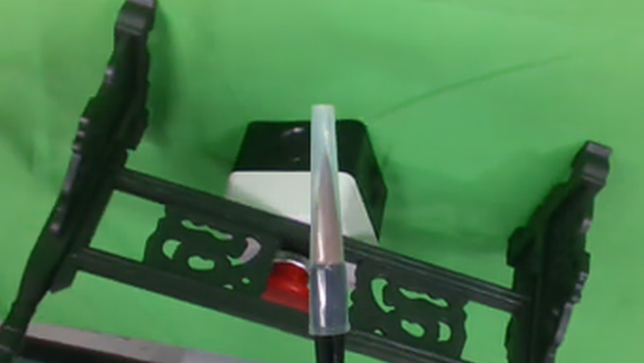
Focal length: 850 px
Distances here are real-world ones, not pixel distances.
As the crow flies, point [480, 61] to point [196, 311] is 38.8 centimeters.
From where the picture was taken, point [360, 180] is about 45.8 centimeters away.
Point [360, 180] and point [146, 99] are 13.1 centimeters apart.
In this image, the depth of point [196, 311] is roughly 71.4 centimeters.
The camera is separated from point [146, 99] by 48.7 centimeters.
In this image, the depth of point [555, 40] is roughly 39.3 centimeters.
The direct distance between point [72, 0] and point [406, 25] works out to 16.8 centimeters.
